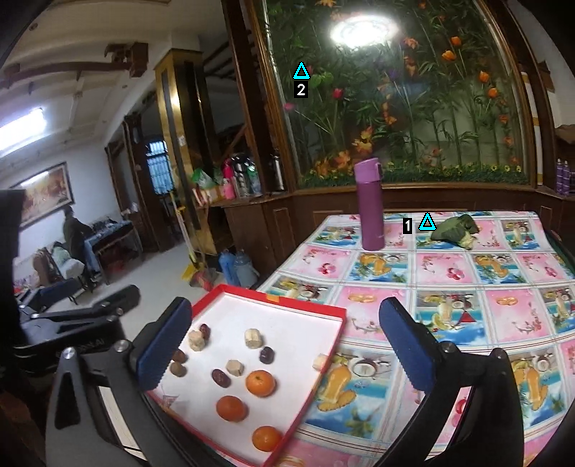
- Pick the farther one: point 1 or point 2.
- Between point 1 and point 2, the more distant from the lens is point 2.
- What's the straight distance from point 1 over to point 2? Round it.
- From point 1 to point 2 it is 136 centimetres.
